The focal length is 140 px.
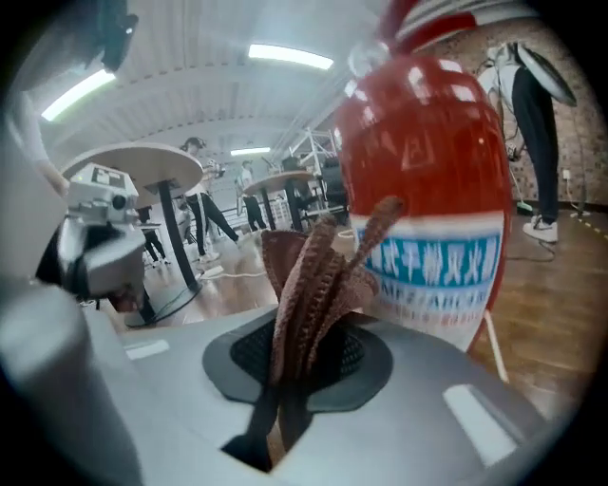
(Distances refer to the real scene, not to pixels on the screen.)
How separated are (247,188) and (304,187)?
3.349 feet

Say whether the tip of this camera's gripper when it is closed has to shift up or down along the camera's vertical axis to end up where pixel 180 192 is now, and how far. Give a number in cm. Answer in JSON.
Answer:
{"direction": "up", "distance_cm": 42.3}

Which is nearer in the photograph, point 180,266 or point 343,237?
point 180,266

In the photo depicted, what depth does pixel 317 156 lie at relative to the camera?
2.618 metres

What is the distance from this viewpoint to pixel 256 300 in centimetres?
55.9

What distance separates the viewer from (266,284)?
2.239ft

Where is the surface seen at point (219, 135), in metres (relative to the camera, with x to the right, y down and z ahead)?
(-2.002, -2.495, 2.661)

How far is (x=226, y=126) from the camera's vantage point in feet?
8.482

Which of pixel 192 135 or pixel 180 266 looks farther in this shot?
pixel 192 135

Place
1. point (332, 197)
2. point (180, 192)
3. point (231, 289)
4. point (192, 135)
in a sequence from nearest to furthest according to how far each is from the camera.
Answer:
point (231, 289) → point (180, 192) → point (332, 197) → point (192, 135)

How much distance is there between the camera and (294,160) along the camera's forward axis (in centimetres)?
206.7

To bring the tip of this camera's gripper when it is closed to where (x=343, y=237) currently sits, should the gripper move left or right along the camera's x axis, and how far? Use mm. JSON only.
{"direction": "right", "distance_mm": 340}

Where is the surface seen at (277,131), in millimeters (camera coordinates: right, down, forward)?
(-698, -2888, 3239)

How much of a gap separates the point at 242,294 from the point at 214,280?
370 millimetres

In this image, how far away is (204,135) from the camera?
8.140ft

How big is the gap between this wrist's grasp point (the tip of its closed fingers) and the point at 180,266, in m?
1.040

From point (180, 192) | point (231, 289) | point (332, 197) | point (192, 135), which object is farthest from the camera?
point (192, 135)

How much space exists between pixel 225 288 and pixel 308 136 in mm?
2933

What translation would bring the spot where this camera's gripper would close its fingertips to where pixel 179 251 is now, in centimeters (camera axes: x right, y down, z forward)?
(-80.7, 1.9, 65.0)

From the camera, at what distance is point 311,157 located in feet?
8.704

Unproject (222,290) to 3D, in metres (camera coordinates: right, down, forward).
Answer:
(-0.434, 0.272, 0.680)

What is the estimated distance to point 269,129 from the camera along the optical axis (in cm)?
303.3

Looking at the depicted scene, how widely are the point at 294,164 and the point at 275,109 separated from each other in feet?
6.440

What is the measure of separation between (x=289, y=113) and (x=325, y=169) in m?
2.206

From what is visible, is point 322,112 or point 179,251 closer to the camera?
point 179,251

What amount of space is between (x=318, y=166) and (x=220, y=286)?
2576 mm

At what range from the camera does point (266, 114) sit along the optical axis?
2.686 m
